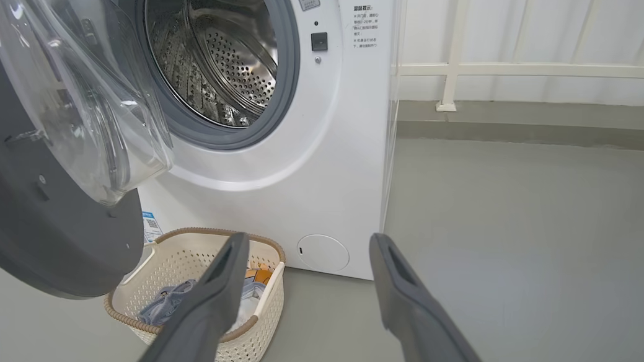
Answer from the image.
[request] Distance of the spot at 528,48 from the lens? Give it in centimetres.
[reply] 107.4 cm
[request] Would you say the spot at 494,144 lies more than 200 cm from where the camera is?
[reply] no
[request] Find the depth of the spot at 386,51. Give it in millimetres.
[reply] 370 mm
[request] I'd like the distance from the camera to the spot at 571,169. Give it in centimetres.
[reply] 94.9 cm
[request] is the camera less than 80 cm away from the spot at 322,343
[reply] yes
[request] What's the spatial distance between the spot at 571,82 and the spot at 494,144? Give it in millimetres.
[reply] 396 mm
